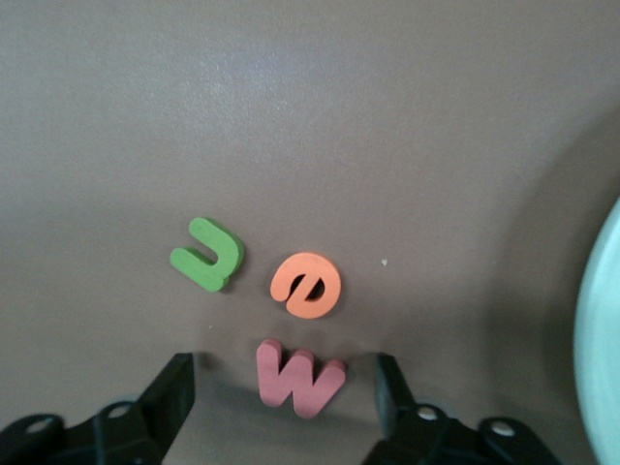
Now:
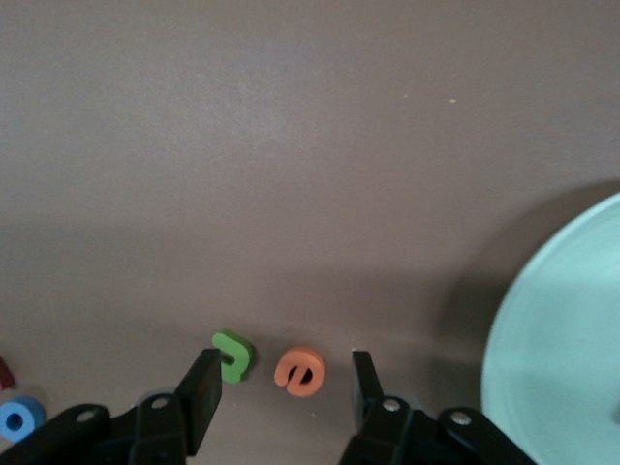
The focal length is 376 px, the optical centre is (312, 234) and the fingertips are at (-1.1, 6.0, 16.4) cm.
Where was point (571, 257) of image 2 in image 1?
out of view
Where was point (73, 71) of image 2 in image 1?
out of view
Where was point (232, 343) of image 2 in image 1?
[217, 233]
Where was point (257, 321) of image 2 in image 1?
[249, 214]
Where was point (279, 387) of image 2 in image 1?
[276, 302]
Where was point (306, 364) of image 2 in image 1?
[318, 272]
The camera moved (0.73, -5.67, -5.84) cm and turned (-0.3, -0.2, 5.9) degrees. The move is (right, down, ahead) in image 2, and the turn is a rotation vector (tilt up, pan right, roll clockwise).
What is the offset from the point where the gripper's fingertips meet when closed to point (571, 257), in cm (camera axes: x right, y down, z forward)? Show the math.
Same point in image 1: out of view, so can't triangulate
Estimated depth ≈ 18.0 cm
Right of the camera = (x - centre x) · depth / focal length = (571 - 312) · 18.0 / 376 = 12.4 cm
Down from the camera = (y - centre y) · depth / focal length = (257 - 234) · 18.0 / 376 = 1.1 cm
From the fingertips = (right, down, depth) - fingertips = (12.4, 1.1, 18.0) - (-1.1, 6.0, 16.4) = (13.5, -4.9, 1.6) cm
Is that point where the fingertips would close? no
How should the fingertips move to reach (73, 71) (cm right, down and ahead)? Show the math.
Same point in image 1: out of view, so can't triangulate
Estimated depth ≈ 20.7 cm
Right of the camera ≈ -13.3 cm
Down from the camera ≈ -9.1 cm
From the fingertips = (right, down, depth) - fingertips = (-13.3, -9.1, 20.7) - (-1.1, 6.0, 16.4) = (-12.2, -15.1, 4.3) cm
Is that point where the fingertips would close? no
